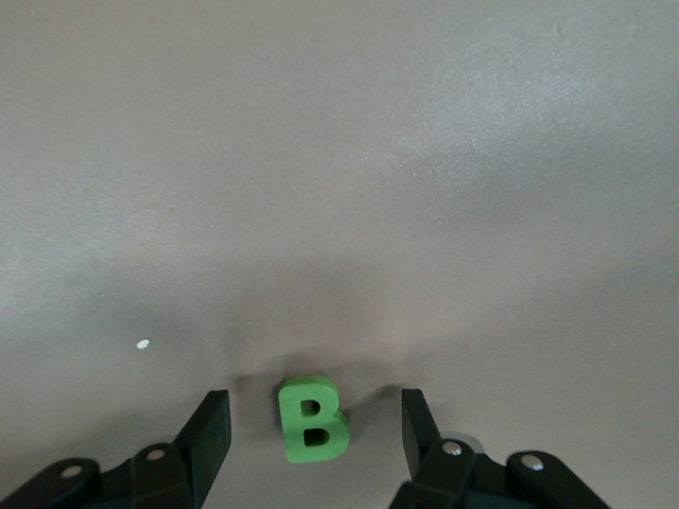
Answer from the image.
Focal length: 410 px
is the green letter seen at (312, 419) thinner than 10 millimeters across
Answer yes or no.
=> no
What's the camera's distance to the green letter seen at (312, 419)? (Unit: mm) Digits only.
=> 154
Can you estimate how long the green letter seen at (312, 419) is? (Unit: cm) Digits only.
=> 3.3
